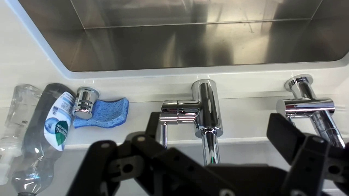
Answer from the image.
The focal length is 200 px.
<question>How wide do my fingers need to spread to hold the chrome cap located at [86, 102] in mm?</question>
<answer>35 mm</answer>
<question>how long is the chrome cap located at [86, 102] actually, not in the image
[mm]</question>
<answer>65 mm</answer>
